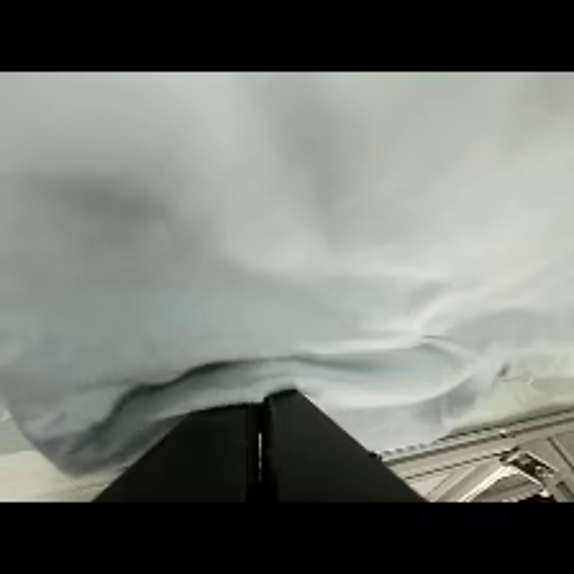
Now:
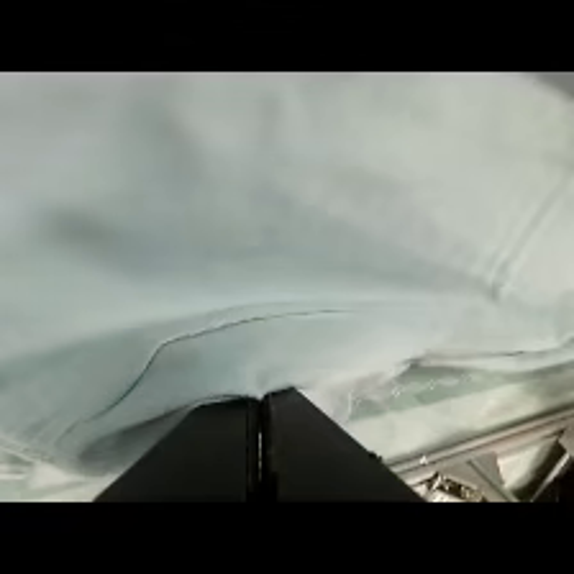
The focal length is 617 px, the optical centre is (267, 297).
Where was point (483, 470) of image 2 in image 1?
[564, 451]
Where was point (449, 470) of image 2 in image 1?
[528, 445]
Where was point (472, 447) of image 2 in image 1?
[557, 426]
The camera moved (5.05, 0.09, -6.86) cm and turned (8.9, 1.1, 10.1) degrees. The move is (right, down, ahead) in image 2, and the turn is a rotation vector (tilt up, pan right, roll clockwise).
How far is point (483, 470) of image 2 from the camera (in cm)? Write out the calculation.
Same point in image 1: (564, 451)
Lens distortion: small
With the camera's turn undone = (564, 451) rotated by (-8.9, -1.1, -10.1) degrees = (594, 498)
Shift in x = 594 - 483 = 111 px
Pixels from centre = 594 - 267 = 327 px
Depth = (focal length · move right - pixels from centre · move ahead) / shift = (617 · 5.05 - 327 · (-6.86)) / 111 = (3115.85 - (-2243.22)) / 111 = 5359.07 / 111 = 48.3 cm
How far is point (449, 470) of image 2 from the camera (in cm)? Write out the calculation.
Same point in image 1: (528, 445)
Lens distortion: small
With the camera's turn undone = (528, 445) rotated by (-8.9, -1.1, -10.1) degrees = (557, 499)
Shift in x = 557 - 449 = 108 px
Pixels from centre = 557 - 267 = 290 px
Depth = (focal length · move right - pixels from centre · move ahead) / shift = (617 · 5.05 - 290 · (-6.86)) / 108 = (3115.85 - (-1989.4)) / 108 = 5105.25 / 108 = 47.3 cm
